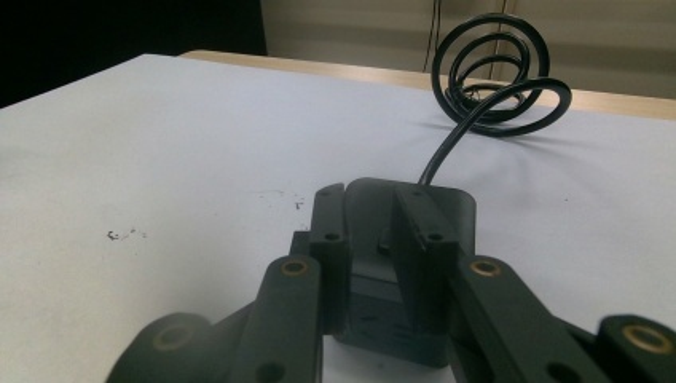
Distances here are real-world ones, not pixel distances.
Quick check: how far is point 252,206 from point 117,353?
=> approximately 12 centimeters
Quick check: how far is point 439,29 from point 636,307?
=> approximately 134 centimeters
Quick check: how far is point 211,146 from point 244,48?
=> approximately 105 centimeters
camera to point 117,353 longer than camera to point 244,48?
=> no
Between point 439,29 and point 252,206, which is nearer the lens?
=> point 252,206
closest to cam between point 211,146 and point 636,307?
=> point 636,307
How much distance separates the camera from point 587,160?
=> approximately 26 centimeters
